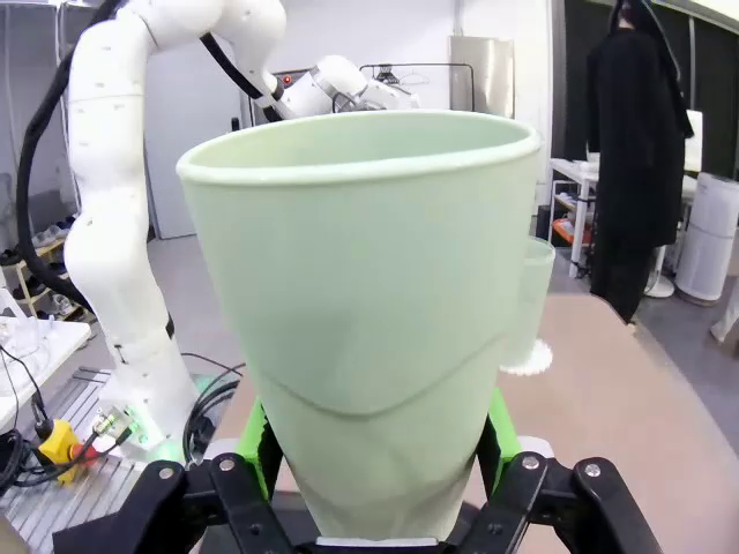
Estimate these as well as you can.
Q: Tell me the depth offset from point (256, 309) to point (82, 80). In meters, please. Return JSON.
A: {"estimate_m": 0.31}
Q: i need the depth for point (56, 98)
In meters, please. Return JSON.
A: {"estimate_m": 0.41}
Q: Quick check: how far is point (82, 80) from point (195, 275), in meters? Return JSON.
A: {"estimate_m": 2.89}
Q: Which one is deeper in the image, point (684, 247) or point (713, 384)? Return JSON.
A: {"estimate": "point (684, 247)"}
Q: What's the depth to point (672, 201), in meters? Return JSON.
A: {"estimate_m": 1.53}
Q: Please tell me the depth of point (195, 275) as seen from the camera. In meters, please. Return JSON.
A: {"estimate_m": 3.08}
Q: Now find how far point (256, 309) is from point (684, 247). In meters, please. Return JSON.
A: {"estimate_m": 3.14}
